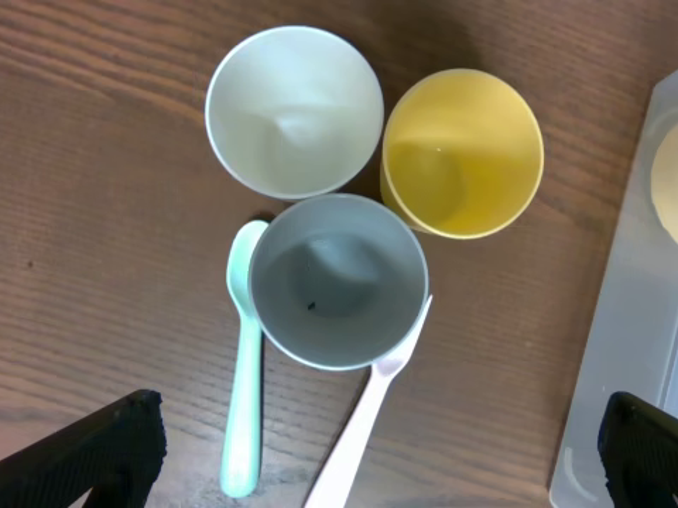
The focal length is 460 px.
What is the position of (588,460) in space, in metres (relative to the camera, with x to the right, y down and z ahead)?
(0.142, 0.118, 0.249)

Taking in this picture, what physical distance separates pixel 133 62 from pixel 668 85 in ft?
1.097

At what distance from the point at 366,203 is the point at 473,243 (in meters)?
0.116

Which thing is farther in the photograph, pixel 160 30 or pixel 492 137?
pixel 160 30

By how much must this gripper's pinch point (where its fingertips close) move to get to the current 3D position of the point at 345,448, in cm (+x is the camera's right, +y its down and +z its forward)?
(-0.3, 8.2, 17.8)

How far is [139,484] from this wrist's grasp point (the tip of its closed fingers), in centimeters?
4.8

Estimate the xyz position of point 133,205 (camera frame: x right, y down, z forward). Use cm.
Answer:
(-12.0, -2.9, 28.0)

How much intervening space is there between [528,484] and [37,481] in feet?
0.958

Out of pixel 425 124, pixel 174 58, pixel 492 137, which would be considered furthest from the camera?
pixel 174 58

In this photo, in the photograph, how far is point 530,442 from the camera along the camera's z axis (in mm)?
283

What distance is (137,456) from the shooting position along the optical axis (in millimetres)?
93

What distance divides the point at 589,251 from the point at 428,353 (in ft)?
0.416

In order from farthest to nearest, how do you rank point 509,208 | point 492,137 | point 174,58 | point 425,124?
1. point 174,58
2. point 425,124
3. point 492,137
4. point 509,208

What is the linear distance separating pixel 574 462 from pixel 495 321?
0.096 metres

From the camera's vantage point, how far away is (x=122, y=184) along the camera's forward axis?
280 millimetres

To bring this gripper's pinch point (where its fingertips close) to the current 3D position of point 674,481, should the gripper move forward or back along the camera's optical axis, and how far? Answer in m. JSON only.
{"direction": "back", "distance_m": 0.032}

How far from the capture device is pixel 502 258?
11.31 inches

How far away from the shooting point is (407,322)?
205mm

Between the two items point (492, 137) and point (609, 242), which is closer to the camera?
point (492, 137)

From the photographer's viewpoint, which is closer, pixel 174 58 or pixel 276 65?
pixel 276 65

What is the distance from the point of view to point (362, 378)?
281 mm

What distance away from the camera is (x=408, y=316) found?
0.207 m

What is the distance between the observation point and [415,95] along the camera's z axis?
20.5cm

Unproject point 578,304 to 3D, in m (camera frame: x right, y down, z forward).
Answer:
(0.157, 0.033, 0.288)

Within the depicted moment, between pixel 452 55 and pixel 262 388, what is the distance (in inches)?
9.50

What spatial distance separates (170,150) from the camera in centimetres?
28.2

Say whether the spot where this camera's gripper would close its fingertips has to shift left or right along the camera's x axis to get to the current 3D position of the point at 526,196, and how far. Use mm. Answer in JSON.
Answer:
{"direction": "right", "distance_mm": 79}
